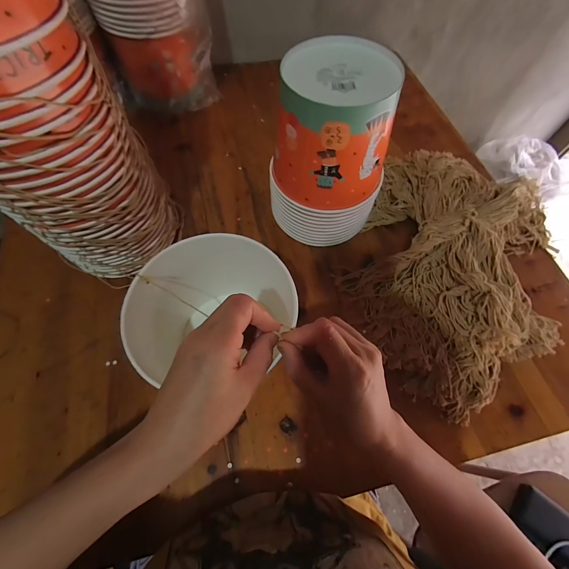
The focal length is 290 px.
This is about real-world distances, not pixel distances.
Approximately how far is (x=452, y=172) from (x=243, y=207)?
0.336m

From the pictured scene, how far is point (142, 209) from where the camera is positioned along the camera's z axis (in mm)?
371

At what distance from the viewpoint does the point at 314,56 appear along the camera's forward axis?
326 millimetres

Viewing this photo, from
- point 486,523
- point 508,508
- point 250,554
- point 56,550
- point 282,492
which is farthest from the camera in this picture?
point 508,508

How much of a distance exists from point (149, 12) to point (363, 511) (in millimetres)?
824

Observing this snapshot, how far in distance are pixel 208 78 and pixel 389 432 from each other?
0.728m

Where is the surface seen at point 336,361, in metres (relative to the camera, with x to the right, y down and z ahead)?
(0.040, 0.060, 0.220)

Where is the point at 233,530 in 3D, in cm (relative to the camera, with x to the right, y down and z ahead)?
(-4.7, 22.8, 26.4)

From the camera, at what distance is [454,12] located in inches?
27.61

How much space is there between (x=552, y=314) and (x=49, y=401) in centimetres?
69.4

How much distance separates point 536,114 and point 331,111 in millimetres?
1203

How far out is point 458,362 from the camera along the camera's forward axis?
0.347 metres

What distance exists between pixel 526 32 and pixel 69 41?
1.101m

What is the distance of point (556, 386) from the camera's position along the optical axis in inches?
14.78

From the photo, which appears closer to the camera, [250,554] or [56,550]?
[56,550]

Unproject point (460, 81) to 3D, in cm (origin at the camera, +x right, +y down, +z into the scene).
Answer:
(52.3, -60.5, 85.0)

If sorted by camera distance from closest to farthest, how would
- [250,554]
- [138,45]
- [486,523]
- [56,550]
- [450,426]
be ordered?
[56,550] < [250,554] < [486,523] < [450,426] < [138,45]

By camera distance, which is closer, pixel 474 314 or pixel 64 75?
pixel 64 75

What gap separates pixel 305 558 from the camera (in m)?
0.218

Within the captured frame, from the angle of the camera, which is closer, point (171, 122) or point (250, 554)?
point (250, 554)

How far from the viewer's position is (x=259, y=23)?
0.632 m

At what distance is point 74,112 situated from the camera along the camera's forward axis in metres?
0.253

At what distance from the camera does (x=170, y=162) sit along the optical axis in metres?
0.542
